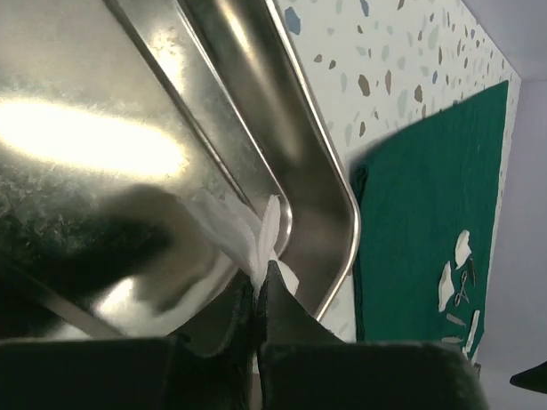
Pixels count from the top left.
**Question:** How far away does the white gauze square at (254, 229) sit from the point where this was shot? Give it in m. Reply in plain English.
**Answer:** Measured from the camera, the white gauze square at (254, 229) is 0.14 m away.

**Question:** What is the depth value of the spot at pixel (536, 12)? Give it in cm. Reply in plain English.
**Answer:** Measured from the camera, the spot at pixel (536, 12) is 43 cm away.

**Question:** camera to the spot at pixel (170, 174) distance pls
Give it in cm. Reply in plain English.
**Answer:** In this image, the depth of the spot at pixel (170, 174) is roughly 15 cm.

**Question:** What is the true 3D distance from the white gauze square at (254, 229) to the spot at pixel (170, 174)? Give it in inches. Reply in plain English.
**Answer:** Going straight from the white gauze square at (254, 229) to the spot at pixel (170, 174) covers 2 in.

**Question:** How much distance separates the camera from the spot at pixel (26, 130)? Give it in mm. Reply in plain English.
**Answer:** The spot at pixel (26, 130) has a depth from the camera of 112 mm.

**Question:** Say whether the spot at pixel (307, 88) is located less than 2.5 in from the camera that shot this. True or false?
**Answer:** false

